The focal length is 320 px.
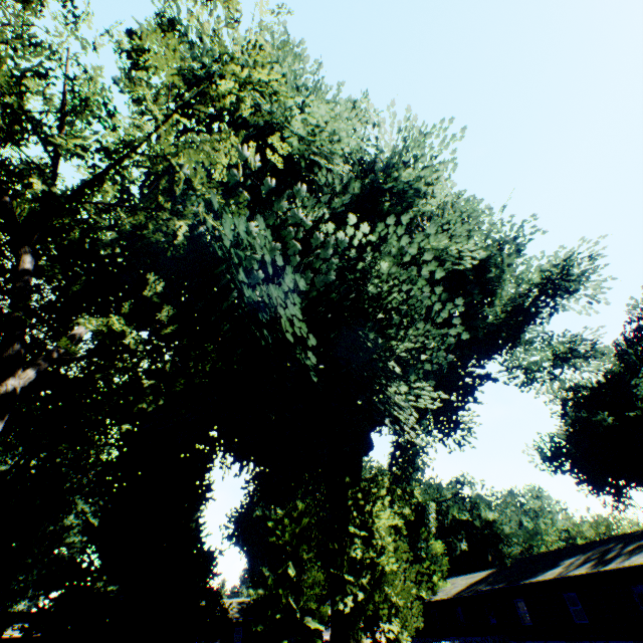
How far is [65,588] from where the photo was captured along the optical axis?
690 inches

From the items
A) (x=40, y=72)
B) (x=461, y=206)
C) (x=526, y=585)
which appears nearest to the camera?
(x=40, y=72)

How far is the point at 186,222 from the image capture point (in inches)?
419

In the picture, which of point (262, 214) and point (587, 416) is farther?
point (587, 416)

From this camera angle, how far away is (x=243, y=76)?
9086 mm

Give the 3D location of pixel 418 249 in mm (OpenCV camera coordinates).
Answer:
(5852, -4336, 19406)

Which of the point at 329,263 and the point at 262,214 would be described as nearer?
the point at 329,263

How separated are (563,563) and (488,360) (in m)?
16.5

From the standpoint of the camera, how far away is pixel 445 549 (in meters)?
53.1

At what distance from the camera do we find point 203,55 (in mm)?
13586

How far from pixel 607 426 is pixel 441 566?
2872 centimetres

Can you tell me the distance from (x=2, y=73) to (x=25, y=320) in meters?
5.26

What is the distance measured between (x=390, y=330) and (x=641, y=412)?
3226cm

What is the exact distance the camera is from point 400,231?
1530cm

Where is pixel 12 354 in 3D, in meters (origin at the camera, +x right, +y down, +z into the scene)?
(-7.02, 0.74, 7.30)

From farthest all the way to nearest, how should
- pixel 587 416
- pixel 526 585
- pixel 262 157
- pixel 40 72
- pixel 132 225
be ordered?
pixel 587 416 > pixel 526 585 > pixel 262 157 > pixel 132 225 > pixel 40 72

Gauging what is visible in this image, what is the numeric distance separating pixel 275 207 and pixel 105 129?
6.13 metres

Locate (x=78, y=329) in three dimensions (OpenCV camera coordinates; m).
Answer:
(-7.12, 0.22, 9.44)

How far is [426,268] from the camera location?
14.6m

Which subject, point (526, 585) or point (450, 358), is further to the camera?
point (526, 585)

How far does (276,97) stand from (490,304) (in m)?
24.1

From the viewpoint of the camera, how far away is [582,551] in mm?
25906

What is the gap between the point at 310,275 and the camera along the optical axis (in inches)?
508
